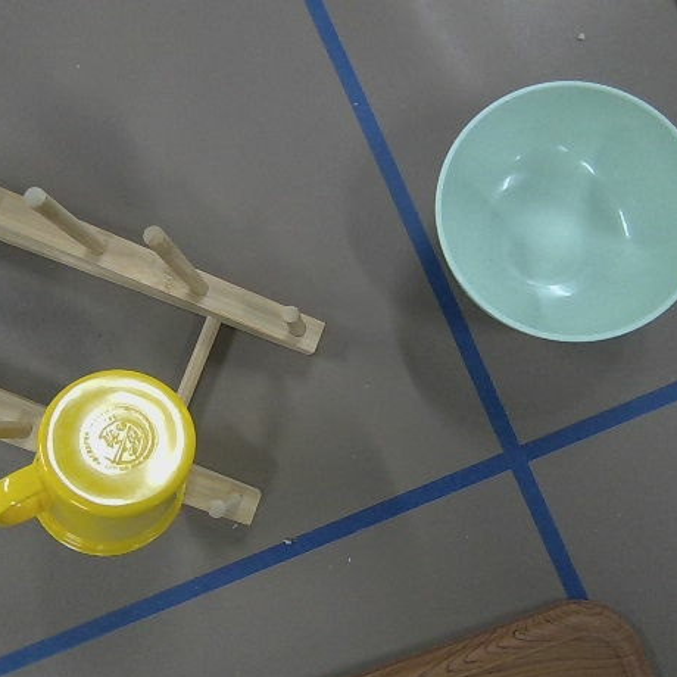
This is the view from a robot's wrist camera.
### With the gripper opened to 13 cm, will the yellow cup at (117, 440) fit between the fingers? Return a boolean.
True

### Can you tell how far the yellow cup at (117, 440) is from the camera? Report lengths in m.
Approx. 0.293 m

